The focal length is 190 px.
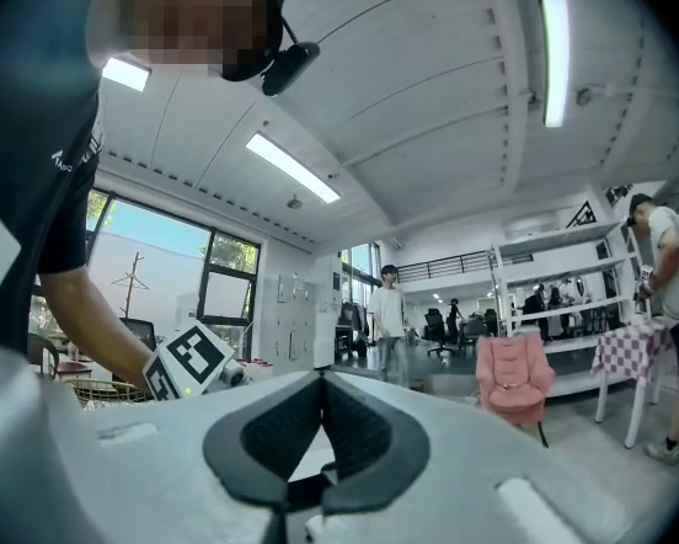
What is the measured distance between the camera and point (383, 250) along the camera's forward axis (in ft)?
21.41

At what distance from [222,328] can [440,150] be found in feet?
13.24

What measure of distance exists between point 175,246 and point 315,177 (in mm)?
2388

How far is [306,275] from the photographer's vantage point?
160.19 inches

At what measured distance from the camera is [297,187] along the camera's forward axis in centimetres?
252.3

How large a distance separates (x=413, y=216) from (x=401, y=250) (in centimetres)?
353.9

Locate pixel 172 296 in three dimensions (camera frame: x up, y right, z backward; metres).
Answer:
(-0.348, -2.468, -2.144)

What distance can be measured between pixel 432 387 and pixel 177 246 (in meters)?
4.41

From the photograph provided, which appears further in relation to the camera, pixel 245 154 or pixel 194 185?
pixel 194 185

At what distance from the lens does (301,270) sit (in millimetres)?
3972

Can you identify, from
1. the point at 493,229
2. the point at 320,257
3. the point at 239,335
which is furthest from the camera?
the point at 493,229

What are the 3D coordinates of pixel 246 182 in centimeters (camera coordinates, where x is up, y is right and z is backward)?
(127.6, -129.2, -230.1)

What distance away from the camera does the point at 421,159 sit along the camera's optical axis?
80.69 inches

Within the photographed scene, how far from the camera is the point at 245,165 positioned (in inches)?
79.06

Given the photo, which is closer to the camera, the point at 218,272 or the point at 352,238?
the point at 218,272

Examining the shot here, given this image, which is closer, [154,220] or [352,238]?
[154,220]

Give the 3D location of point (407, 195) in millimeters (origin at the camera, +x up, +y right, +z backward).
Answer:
(1190, 1068, -2720)

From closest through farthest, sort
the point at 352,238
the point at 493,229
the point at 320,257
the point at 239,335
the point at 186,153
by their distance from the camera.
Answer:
the point at 186,153, the point at 239,335, the point at 352,238, the point at 320,257, the point at 493,229

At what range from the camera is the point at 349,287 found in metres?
5.63

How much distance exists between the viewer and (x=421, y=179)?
7.811ft

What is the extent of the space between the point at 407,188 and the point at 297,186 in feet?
5.33

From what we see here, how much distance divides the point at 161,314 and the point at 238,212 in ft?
6.62

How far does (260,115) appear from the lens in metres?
1.42
